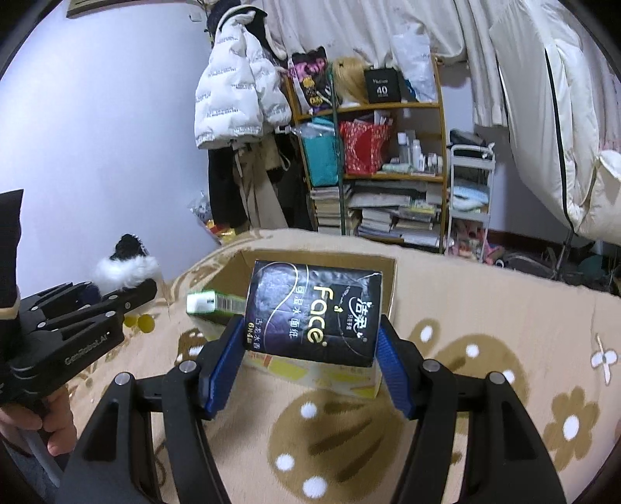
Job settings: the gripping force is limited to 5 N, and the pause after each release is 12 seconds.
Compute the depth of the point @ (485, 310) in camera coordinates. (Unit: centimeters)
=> ~30.5 cm.
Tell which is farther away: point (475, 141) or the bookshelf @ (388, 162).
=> The bookshelf @ (388, 162).
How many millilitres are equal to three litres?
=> 3000 millilitres
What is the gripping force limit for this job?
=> The gripping force limit is 5 N.
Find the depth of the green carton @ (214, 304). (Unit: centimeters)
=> ~25.7 cm.
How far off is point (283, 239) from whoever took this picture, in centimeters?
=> ~64.6 cm.
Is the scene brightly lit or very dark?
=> Brightly lit
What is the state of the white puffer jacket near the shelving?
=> The white puffer jacket is hanging up.
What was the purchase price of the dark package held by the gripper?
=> The photo cannot show that.
